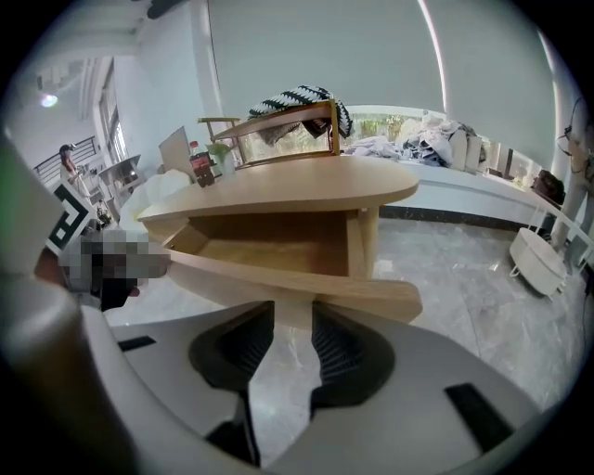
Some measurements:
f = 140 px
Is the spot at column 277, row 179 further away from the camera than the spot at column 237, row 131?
No.
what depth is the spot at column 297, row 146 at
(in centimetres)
About 120.7 cm.
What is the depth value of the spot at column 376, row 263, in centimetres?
About 62.0 cm.
